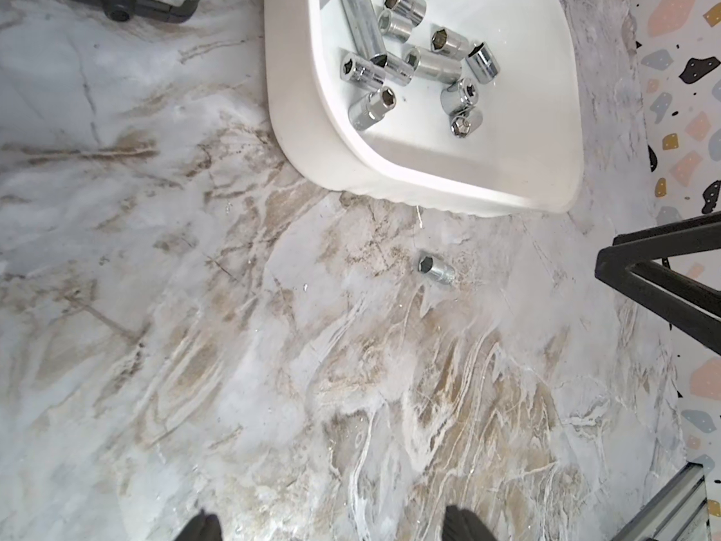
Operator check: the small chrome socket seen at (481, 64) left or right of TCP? I'm going with right.
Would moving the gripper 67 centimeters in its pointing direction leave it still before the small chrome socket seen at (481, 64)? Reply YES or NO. NO
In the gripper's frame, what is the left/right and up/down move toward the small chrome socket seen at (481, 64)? You'd move 11.6 centimeters to the right and 8.0 centimeters up.
